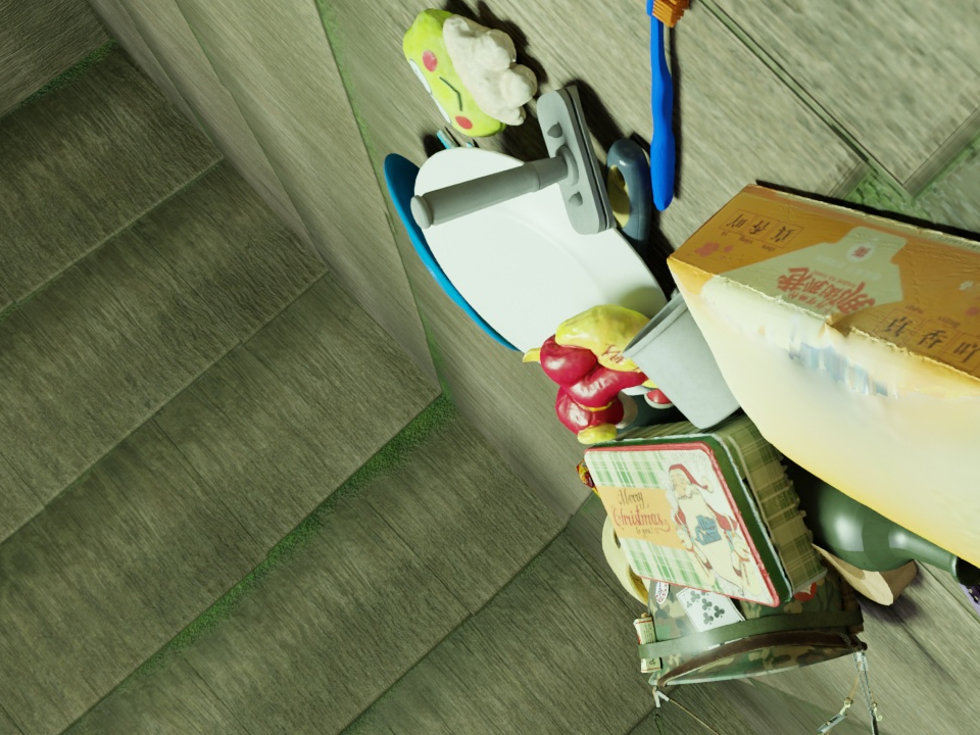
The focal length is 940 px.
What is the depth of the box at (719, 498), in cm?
64.6
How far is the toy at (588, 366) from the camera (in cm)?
66.1
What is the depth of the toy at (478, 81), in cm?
61.3
